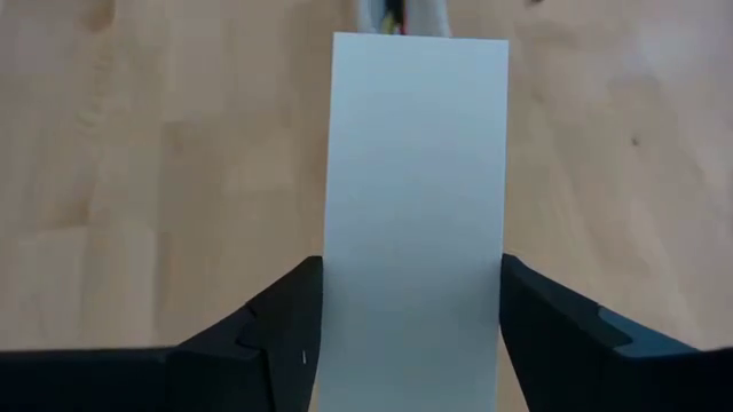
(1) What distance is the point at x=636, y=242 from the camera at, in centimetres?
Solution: Estimated at 22.1cm.
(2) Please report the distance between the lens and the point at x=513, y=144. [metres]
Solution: That's 0.243m.
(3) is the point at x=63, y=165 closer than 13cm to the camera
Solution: No.
